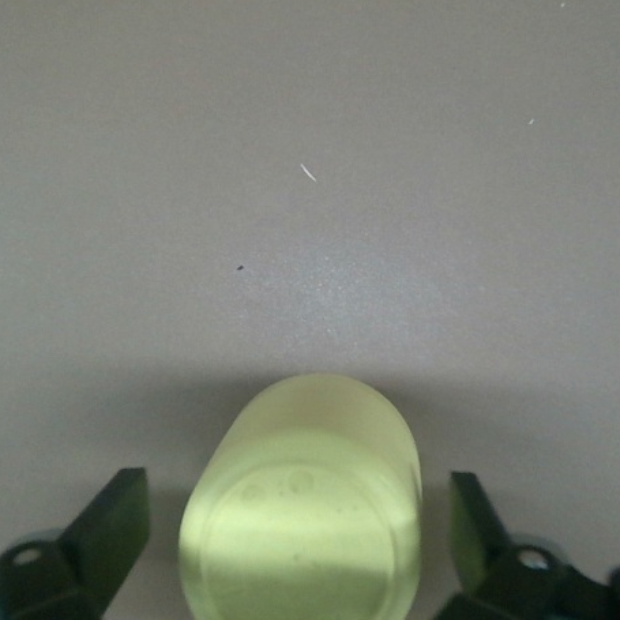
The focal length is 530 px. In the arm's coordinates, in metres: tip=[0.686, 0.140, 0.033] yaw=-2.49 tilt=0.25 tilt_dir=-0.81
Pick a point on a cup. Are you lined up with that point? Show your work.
Cup: pixel (303, 504)
Spot straight below the gripper: (303, 487)
Offset right in the picture ~ 0.003 m
Offset up in the picture ~ 0.006 m, after correcting for the viewing angle (in raw pixels, the point is below the landing spot)
Picture right, in the arm's axes = (cos(yaw), sin(yaw)) = (cos(-2.49), sin(-2.49)) = (-0.795, -0.606)
Picture up, in the arm's axes = (-sin(yaw), cos(yaw)) = (0.606, -0.795)
Move = offset right * picture right + offset up * picture up = 0.003 * (-0.795, -0.606) + 0.006 * (0.606, -0.795) = (0.001, -0.007) m
Target = tip + move = (0.686, 0.140) + (0.001, -0.007) = (0.687, 0.133) m
Distance to move = sqrt(0.001**2 + (-0.007)**2) = 0.007 m
Lined up (within 0.02 m)? 0.007 < 0.02, so yes
